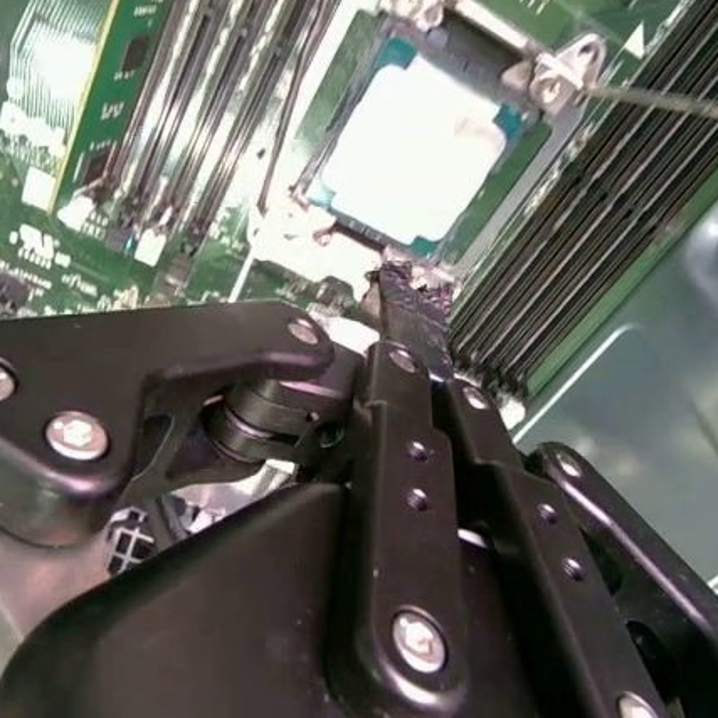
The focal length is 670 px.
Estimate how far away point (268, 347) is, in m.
0.105
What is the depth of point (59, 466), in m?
0.066
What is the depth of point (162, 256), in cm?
20.6
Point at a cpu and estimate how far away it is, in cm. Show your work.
Location: (422, 152)
Edge pixels: (370, 225), (457, 83)
Apparent span = sqrt((457 - 370)^2 + (225 - 83)^2) = 167 px
Physical span ≈ 4.8 cm
Distance from the camera = focal length * physical span / apparent span = 670 * 4.8 / 167 = 19.3 cm
